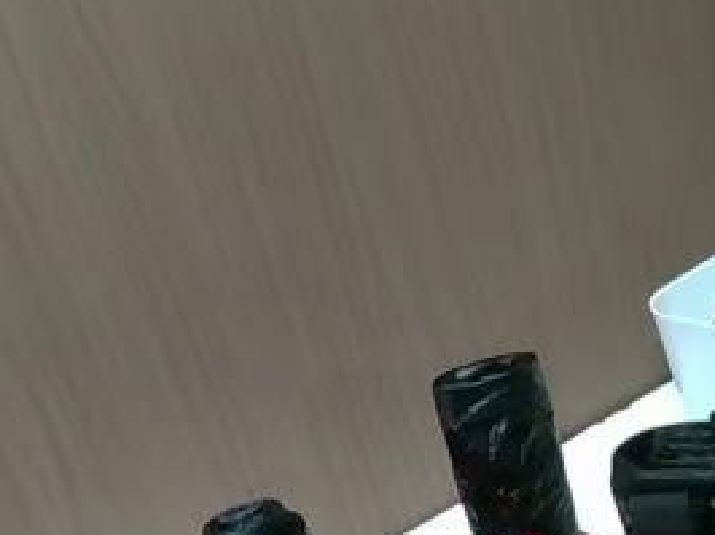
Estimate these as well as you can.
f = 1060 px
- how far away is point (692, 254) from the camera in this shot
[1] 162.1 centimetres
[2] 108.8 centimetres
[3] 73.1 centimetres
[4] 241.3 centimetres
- [3] 73.1 centimetres
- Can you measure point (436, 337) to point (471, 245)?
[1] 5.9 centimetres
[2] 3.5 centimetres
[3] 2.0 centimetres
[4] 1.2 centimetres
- [1] 5.9 centimetres
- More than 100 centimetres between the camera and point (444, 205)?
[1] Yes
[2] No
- [2] No
